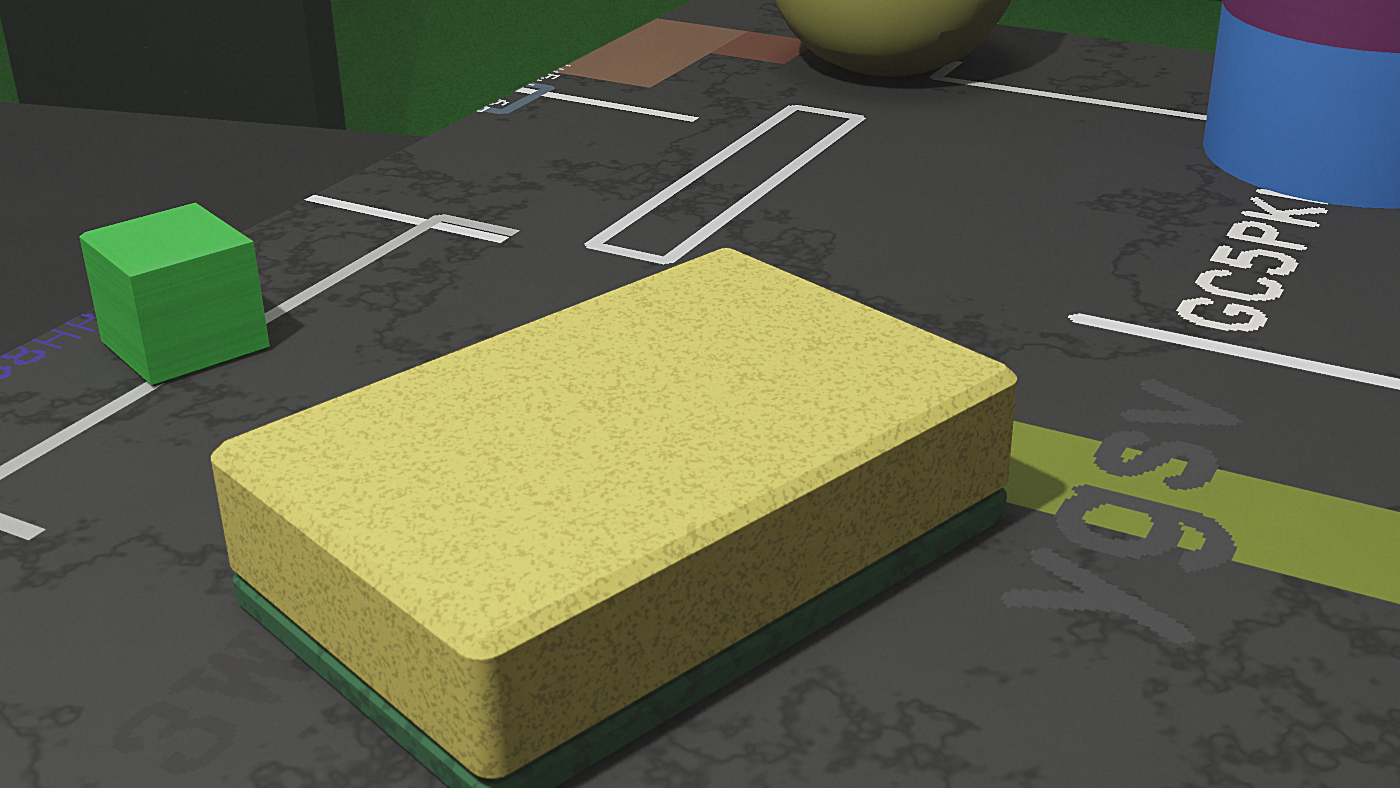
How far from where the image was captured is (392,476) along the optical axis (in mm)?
256

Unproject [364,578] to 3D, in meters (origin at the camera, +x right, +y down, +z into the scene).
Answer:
(-0.047, 0.026, 0.235)

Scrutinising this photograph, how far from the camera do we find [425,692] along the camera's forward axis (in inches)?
9.15

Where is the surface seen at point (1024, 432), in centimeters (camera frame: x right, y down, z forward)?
(6.3, 0.7, 32.5)

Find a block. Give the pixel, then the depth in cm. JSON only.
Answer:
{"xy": [175, 292], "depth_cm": 34.0}

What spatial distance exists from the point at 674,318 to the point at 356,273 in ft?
0.396

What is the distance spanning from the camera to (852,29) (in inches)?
19.14

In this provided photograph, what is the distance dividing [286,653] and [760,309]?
103 mm

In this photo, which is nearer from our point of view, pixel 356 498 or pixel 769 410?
pixel 356 498

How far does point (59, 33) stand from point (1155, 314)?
151.5 centimetres

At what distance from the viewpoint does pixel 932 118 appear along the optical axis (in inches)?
19.02

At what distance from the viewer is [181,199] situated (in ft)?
1.451

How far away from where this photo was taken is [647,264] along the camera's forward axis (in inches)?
15.61

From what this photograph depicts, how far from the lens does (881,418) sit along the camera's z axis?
0.269 metres

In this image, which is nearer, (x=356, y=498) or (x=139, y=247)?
(x=356, y=498)

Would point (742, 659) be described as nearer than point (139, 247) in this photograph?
Yes

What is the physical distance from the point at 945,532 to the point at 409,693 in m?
0.098

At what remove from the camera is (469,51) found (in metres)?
2.689
